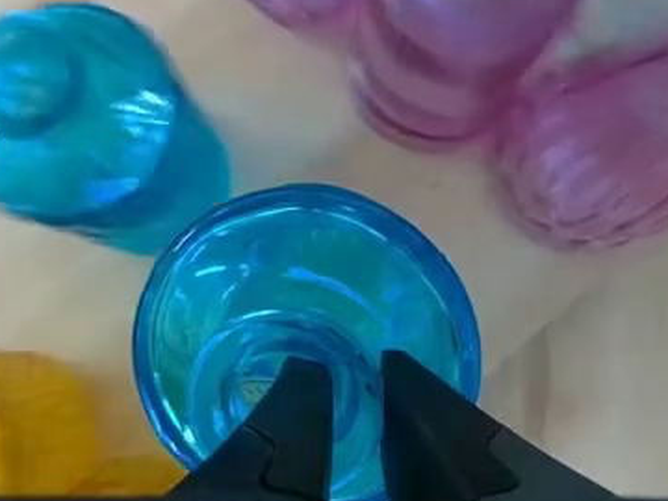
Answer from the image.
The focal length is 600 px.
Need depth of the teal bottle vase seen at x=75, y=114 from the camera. Roughly 14.9 cm from the viewpoint.
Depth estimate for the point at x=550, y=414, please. It's roughly 27.5 cm from the lens.
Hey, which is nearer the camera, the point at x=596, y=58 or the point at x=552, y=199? The point at x=596, y=58, it seems.
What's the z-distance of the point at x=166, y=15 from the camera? 29.8 cm.
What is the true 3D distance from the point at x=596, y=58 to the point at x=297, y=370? It comes to 14.0 cm.
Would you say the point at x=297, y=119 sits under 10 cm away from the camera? no
